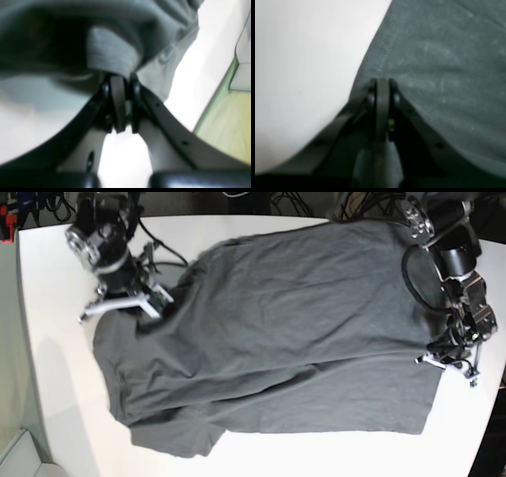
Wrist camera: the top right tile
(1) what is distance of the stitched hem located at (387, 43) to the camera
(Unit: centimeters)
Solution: About 12.0 cm
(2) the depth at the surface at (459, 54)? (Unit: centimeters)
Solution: About 12.5 cm
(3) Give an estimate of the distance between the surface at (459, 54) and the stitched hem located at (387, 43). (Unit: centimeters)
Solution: About 6.1 cm
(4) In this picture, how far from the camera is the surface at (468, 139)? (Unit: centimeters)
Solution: About 12.1 cm
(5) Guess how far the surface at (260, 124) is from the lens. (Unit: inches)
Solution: About 4.2 in
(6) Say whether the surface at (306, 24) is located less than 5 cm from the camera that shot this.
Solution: No
